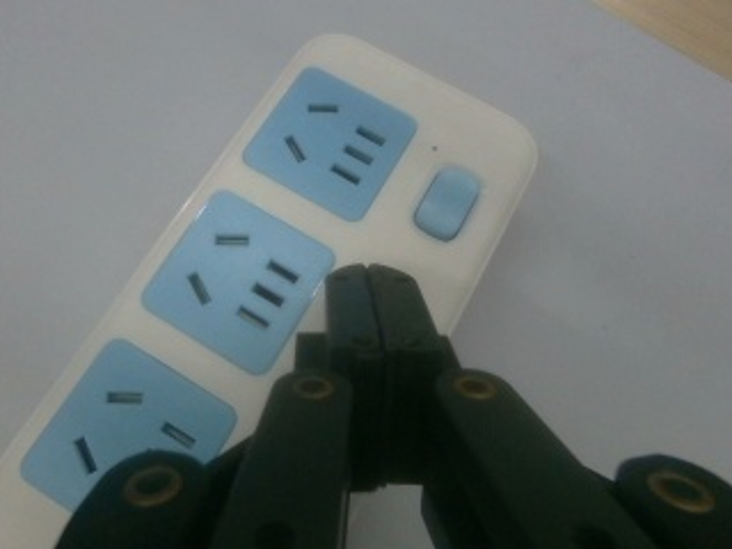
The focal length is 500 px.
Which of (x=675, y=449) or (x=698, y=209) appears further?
(x=698, y=209)

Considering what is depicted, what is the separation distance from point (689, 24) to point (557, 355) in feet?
0.548

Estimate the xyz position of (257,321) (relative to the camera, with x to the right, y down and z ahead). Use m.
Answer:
(-0.025, 0.011, 0.113)

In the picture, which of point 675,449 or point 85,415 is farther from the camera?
point 675,449

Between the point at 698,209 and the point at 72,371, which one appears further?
the point at 698,209

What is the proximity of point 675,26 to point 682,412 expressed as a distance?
0.164 m

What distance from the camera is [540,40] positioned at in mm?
182

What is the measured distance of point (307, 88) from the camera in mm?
132

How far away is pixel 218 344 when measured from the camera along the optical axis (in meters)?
0.110

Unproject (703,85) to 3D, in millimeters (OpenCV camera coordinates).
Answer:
(117, -66, 184)

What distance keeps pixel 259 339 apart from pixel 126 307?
32mm

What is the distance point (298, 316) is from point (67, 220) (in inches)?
3.36

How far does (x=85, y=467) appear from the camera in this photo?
0.100 m

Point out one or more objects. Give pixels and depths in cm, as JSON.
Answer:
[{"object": "strip", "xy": [293, 277], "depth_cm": 11.7}, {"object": "small blue switch", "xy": [447, 202], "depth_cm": 12.6}]

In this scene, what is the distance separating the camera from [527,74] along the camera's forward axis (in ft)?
0.583

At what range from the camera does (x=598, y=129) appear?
0.174 metres

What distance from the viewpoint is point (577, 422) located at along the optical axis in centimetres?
14.6

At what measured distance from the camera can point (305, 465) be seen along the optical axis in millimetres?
56
